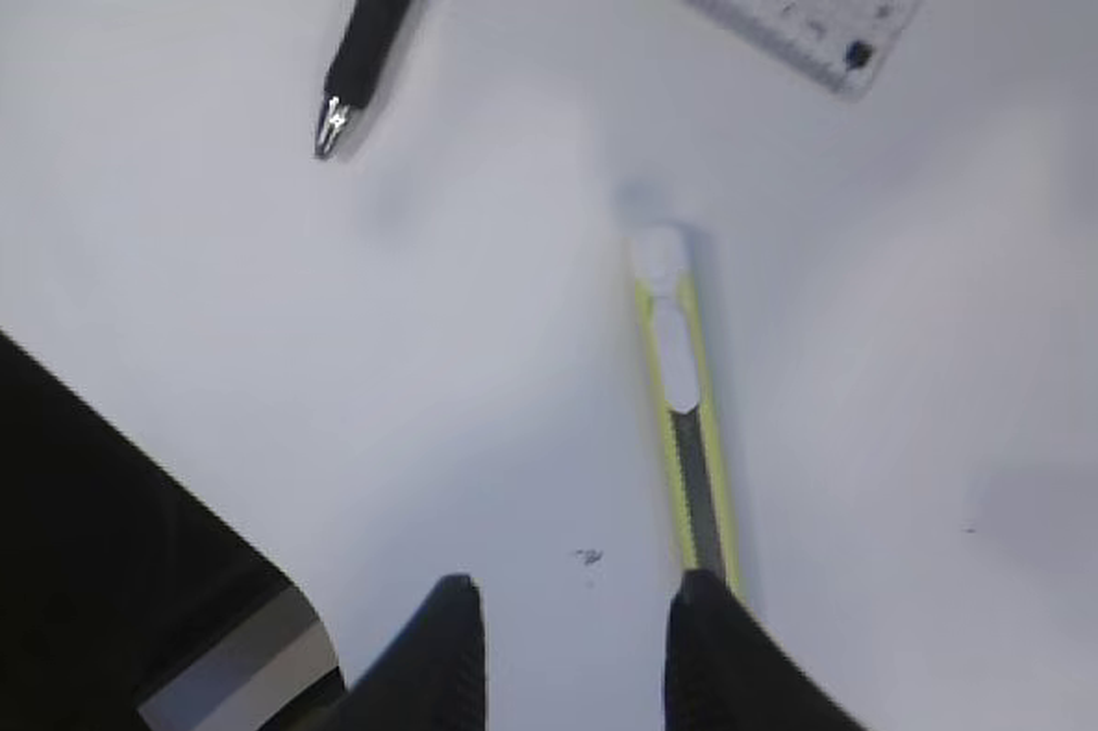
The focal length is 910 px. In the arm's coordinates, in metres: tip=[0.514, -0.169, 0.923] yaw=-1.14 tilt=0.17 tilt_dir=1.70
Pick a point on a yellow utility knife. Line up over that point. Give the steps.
Yellow utility knife: pixel (660, 258)
Spot straight below the gripper: (636, 339)
Error right in the picture ≈ 0.005 m
Error up in the picture ≈ 0.021 m
Picture right, in the arm's axes = (cos(yaw), sin(yaw)) = (cos(-1.14), sin(-1.14)) = (0.418, -0.909)
Picture up, in the arm's axes = (-sin(yaw), cos(yaw)) = (0.909, 0.418)
Move = error right · picture right + error up · picture up = 0.005 · (0.418, -0.909) + 0.021 · (0.909, 0.418) = (0.021, 0.004) m
New position = tip + move = (0.514, -0.169) + (0.021, 0.004) = (0.535, -0.165) m
Distance to move = √(0.021² + 0.004²) = 0.021 m
Lined up to begin with (within 0.02 m)? 0.021 ≥ 0.02, so no
